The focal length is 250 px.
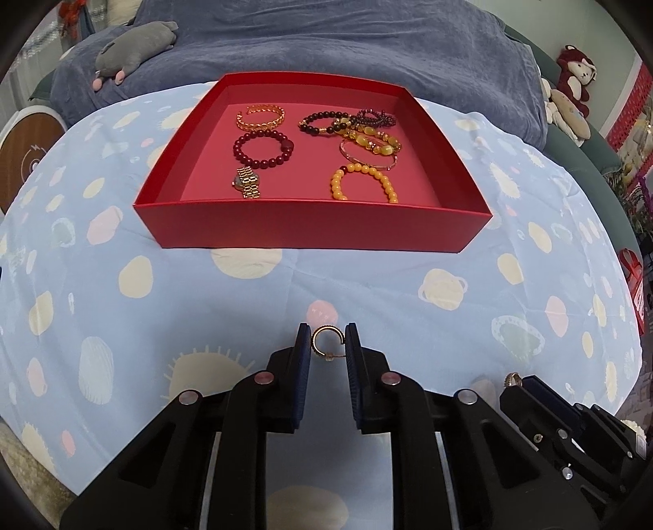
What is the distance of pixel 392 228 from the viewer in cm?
15.6

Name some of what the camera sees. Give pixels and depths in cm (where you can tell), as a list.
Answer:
- gold hoop earring (327, 343)
- dark red bead bracelet (263, 148)
- gold watch (246, 182): 18.9 cm
- red tray (310, 228): 15.3 cm
- yellow bead bracelet (363, 182)
- blue planet-print cloth (469, 285): 17.5 cm

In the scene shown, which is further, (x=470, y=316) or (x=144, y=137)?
(x=144, y=137)

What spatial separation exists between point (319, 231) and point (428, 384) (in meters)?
0.12

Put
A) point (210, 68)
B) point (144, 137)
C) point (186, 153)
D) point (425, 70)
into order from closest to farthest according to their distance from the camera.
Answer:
point (186, 153) → point (144, 137) → point (210, 68) → point (425, 70)

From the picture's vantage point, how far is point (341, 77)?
25.4cm

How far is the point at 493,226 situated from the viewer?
0.707 feet

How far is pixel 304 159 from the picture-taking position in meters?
0.22

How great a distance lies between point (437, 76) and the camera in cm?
66.8

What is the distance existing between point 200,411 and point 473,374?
164 millimetres

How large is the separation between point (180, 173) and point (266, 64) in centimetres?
69.8

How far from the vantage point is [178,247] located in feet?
0.52

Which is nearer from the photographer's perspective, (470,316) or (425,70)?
(470,316)

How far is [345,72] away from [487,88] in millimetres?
658

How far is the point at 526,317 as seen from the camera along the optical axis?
167mm

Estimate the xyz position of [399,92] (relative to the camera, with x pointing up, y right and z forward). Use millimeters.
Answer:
(233, 98, 270)

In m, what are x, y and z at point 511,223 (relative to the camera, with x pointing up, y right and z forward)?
(0.046, 0.207, 0.224)

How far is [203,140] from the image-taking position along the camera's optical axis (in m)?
0.21
